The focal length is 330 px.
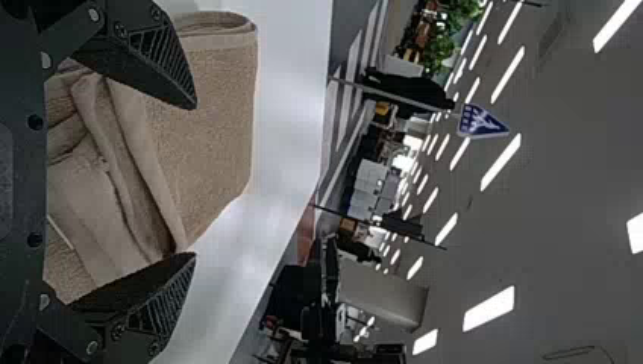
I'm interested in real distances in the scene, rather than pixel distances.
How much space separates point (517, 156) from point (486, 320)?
7.434ft

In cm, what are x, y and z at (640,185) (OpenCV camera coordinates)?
(238.9, 3.9, 243.8)

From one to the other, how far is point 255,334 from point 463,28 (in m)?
9.356

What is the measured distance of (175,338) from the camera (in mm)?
431

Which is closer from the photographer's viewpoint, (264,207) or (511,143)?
(264,207)

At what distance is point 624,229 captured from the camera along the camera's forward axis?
2461mm

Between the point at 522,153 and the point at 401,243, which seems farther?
the point at 401,243

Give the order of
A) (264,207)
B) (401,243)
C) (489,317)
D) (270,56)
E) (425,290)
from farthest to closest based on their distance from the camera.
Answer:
(401,243), (425,290), (489,317), (264,207), (270,56)

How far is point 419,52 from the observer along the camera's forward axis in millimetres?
9396

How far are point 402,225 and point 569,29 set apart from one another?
3889 mm

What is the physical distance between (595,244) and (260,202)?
10.569ft

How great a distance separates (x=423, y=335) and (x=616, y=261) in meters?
4.048

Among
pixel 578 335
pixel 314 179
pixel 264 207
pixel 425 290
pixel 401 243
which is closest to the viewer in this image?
pixel 264 207

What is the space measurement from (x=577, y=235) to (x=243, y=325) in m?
3.326

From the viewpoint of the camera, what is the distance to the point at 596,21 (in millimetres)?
3766

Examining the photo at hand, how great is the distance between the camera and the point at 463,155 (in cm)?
648.3

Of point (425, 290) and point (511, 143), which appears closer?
point (511, 143)

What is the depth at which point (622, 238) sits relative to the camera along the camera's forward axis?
96.74 inches

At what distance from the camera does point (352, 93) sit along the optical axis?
220.22 inches

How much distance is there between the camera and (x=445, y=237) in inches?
250.98

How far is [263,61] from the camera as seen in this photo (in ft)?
1.338

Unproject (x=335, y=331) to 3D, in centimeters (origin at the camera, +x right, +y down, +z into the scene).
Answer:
(2.1, 22.6, 48.9)

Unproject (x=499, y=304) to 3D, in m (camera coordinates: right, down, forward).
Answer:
(2.088, 1.450, 3.823)
